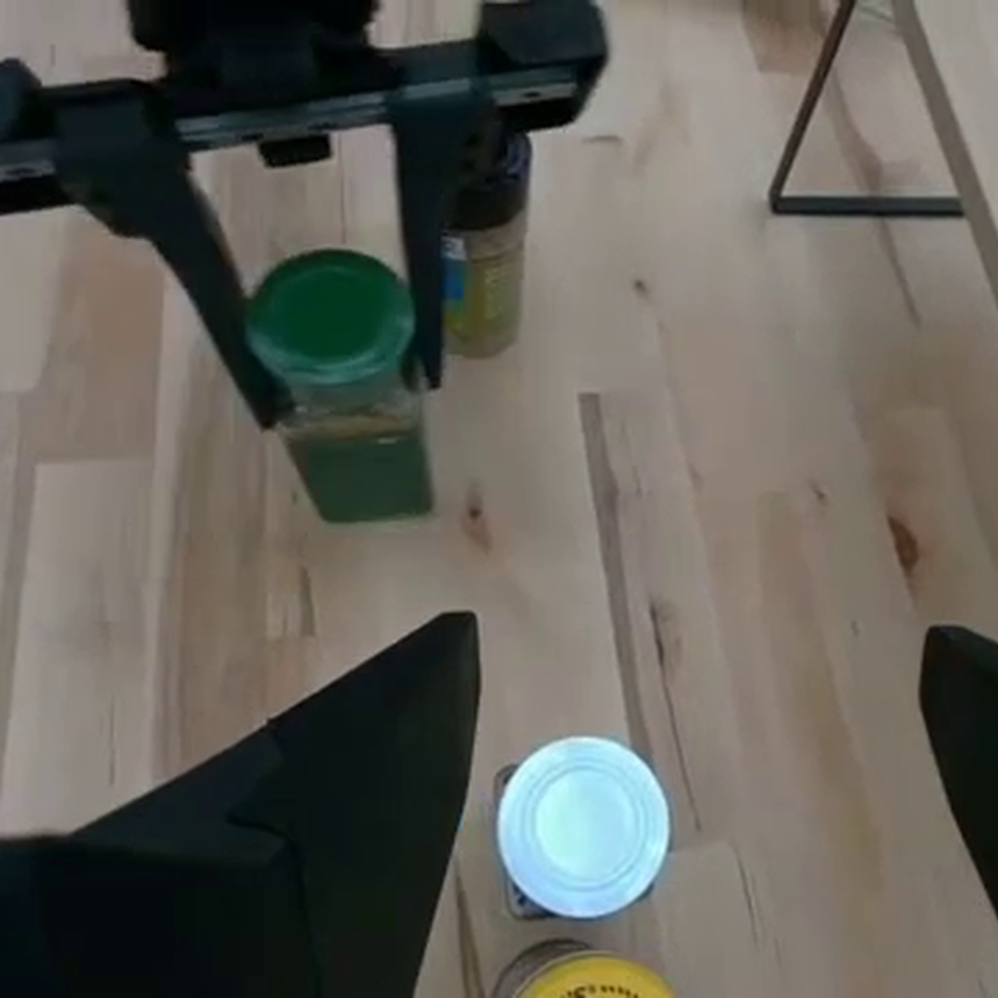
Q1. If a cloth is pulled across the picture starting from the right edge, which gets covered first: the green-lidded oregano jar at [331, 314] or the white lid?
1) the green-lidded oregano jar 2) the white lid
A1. 2

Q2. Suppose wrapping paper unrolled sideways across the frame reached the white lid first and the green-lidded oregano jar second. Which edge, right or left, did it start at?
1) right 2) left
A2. 1

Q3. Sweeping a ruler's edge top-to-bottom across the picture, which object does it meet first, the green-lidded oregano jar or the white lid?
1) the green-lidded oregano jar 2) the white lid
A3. 1

